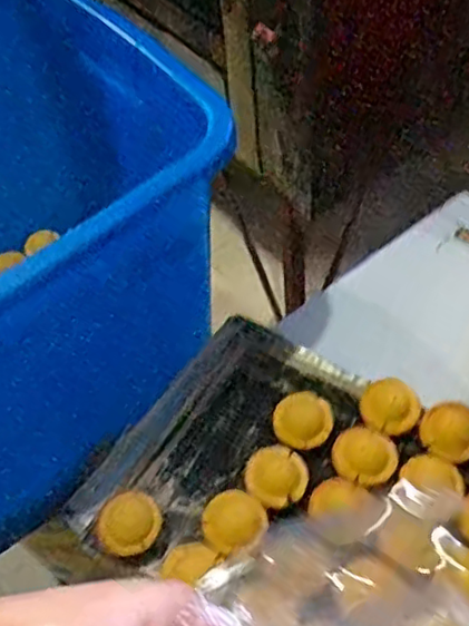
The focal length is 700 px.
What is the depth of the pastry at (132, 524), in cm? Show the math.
Edge pixels: (95, 524), (162, 523)
Real size ≈ 6.7 cm
Size in pixels = √((162 − 95)² + (524 − 523)²) = 67 px
Depth = focal length × real size ÷ size in pixels = 700 × 6.7 ÷ 67 = 70.0 cm
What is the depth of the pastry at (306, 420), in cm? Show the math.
Edge pixels: (271, 420), (334, 420)
Real size ≈ 7.1 cm
Size in pixels = 334 − 271 = 63 px
Depth = focal length × real size ÷ size in pixels = 700 × 7.1 ÷ 63 = 78.9 cm
